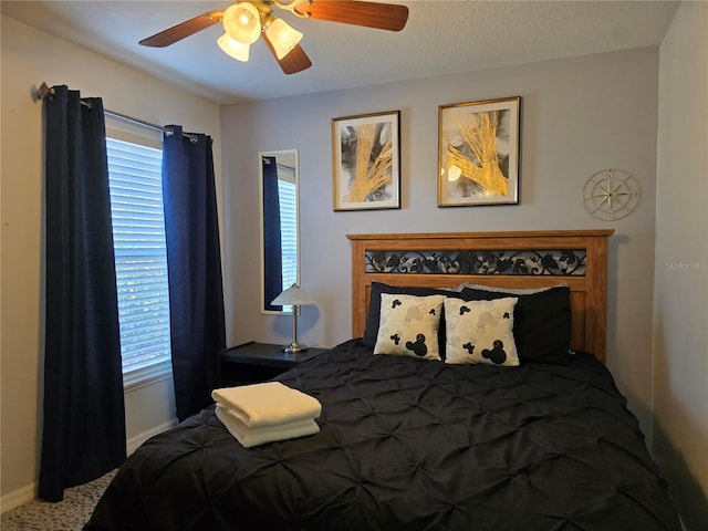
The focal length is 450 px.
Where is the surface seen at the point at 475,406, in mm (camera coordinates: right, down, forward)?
(468, 545, 1725)

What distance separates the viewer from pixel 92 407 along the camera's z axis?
250cm

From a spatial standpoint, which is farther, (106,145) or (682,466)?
(106,145)

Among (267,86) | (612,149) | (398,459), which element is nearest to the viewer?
(398,459)

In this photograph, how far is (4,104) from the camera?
2223 millimetres

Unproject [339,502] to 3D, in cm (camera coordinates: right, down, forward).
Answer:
(-4, 60, 114)

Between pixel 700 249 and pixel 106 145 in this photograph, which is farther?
pixel 106 145

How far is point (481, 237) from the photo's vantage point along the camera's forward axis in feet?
9.45

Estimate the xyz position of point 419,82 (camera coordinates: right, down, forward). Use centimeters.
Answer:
(45, -126, 308)

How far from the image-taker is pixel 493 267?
287 cm

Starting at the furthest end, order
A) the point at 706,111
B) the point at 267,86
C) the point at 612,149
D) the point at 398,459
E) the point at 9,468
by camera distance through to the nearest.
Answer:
the point at 267,86, the point at 612,149, the point at 9,468, the point at 706,111, the point at 398,459

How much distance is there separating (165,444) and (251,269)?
2282 millimetres

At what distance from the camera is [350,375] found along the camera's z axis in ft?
7.00

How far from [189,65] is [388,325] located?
207cm

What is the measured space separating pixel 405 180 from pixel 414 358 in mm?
1309

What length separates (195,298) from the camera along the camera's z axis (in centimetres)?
321

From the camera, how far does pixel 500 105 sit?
286 cm

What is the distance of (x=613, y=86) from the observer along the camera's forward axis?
2.64m

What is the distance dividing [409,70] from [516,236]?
1.28 m

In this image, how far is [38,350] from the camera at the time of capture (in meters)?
2.37

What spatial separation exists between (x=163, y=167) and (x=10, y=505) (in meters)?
2.07

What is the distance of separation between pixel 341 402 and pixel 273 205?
213 centimetres

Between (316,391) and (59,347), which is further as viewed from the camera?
(59,347)
